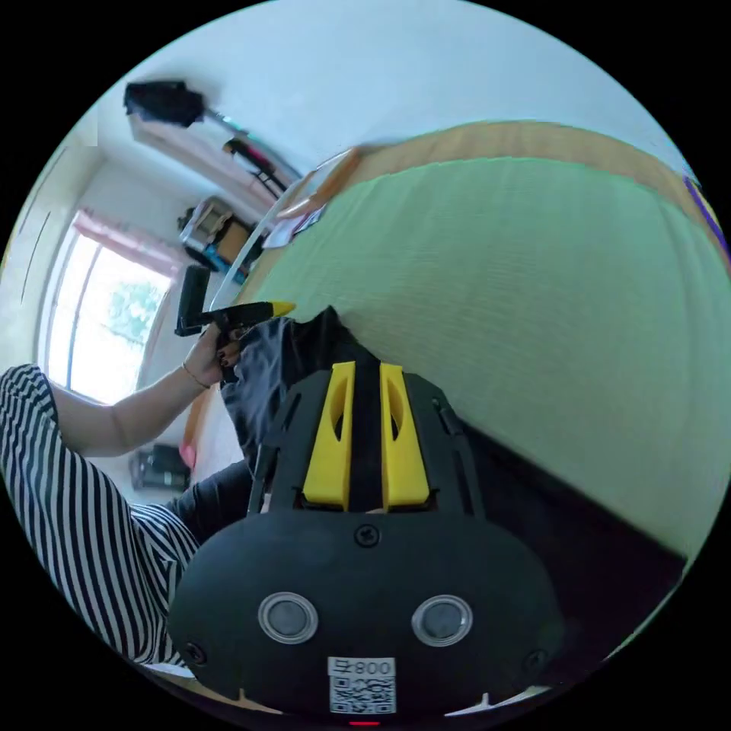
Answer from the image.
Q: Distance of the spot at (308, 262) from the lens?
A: About 66cm.
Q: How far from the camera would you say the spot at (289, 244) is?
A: About 86cm.
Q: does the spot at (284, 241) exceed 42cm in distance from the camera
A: Yes.
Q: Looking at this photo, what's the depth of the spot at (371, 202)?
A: About 57cm.
